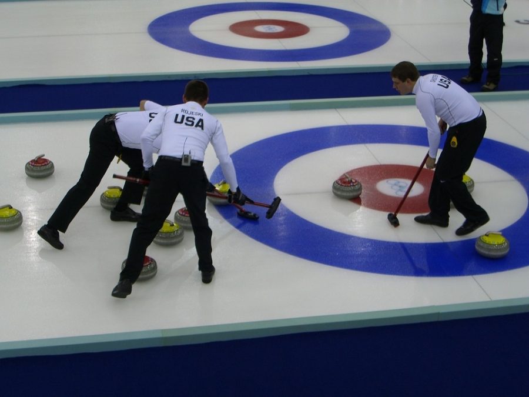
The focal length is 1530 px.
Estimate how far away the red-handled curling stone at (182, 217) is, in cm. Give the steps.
Opposite edges: (185, 207), (185, 229)
Real span: about 19.4 cm
Apparent span = 229 - 207 = 22 px
Depth = focal length * real span / apparent span = 1530 * 19.4 / 22 = 1349.2 cm
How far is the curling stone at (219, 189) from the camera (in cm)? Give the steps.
Opposite edges: (222, 180), (222, 205)
Real span: about 23.0 cm
Apparent span = 205 - 180 = 25 px
Depth = focal length * real span / apparent span = 1530 * 23.0 / 25 = 1407.6 cm
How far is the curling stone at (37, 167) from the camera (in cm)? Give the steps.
Opposite edges: (24, 167), (54, 167)
Real span: about 29.6 cm
Apparent span = 54 - 24 = 30 px
Depth = focal length * real span / apparent span = 1530 * 29.6 / 30 = 1509.6 cm
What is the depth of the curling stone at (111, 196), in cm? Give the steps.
Opposite edges: (118, 186), (106, 209)
Real span: about 24.2 cm
Apparent span = sqrt((118 - 106)^2 + (209 - 186)^2) = 26 px
Depth = focal length * real span / apparent span = 1530 * 24.2 / 26 = 1424.1 cm
